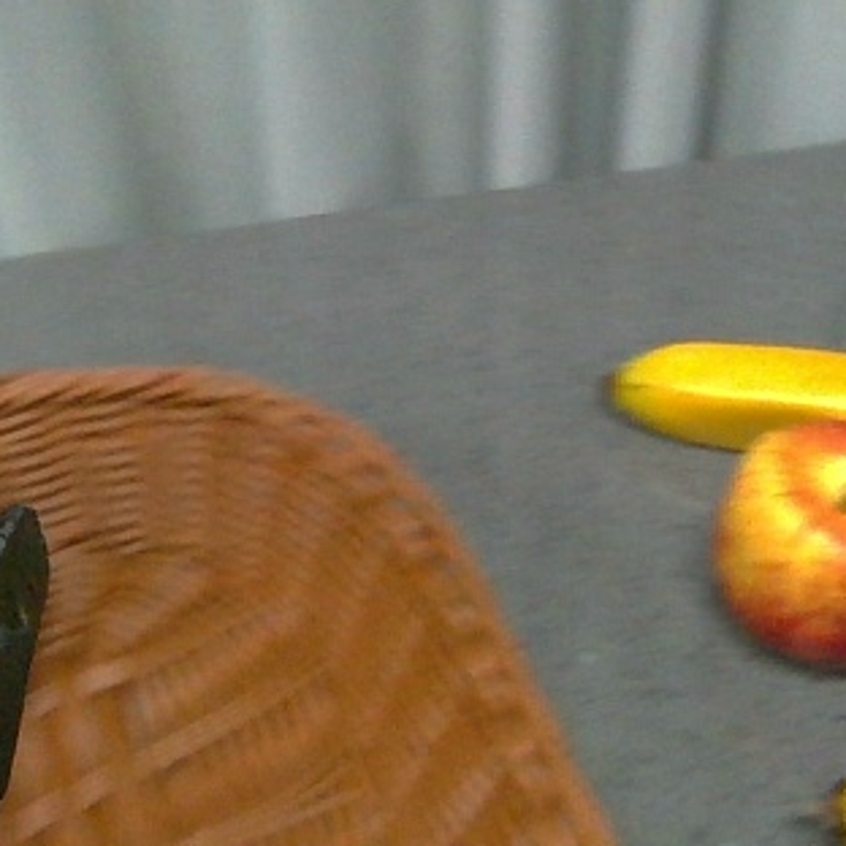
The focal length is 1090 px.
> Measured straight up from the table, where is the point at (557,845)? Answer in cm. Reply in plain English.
The point at (557,845) is 6.7 cm above the table.
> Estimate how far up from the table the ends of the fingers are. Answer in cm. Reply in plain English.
The tool tip's height over the table is 21.7 cm.
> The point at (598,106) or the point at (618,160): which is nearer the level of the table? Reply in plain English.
The one that's lower is the point at (618,160).
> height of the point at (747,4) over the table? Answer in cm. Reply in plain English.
The point at (747,4) is 8.2 cm above the table.
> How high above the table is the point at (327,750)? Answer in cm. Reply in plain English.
Measured up from the table, the point at (327,750) is at 1.6 cm.
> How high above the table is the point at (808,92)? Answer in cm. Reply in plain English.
Relative to the table, the height of the point at (808,92) is 3.3 cm.
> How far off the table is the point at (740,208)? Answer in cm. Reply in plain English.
Measured up from the table, the point at (740,208) is at 0.0 cm.
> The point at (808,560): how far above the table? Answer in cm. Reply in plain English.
Measured up from the table, the point at (808,560) is at 5.2 cm.
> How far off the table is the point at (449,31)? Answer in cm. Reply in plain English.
The point at (449,31) is 8.3 cm above the table.
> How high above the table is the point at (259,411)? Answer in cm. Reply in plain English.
Relative to the table, the height of the point at (259,411) is 6.8 cm.
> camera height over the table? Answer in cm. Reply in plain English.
The lens's height over the table is 29.3 cm.
